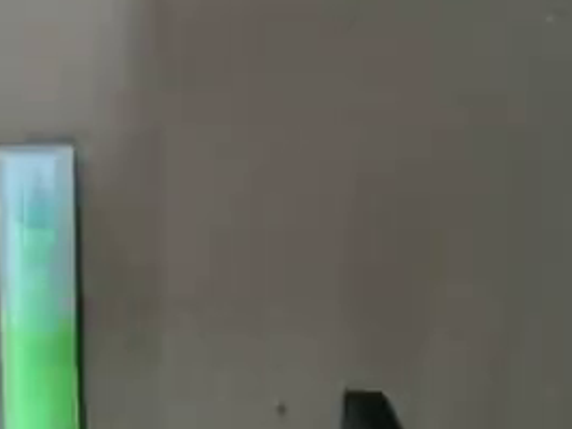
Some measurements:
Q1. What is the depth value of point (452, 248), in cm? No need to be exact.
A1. Estimated at 18 centimetres.

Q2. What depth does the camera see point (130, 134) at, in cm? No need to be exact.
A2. It's roughly 16 centimetres from the lens.

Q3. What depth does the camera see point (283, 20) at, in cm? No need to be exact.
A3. Depth: 16 centimetres.

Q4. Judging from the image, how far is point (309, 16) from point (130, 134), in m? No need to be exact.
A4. 0.04 metres

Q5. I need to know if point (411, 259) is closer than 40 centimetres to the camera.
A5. Yes.

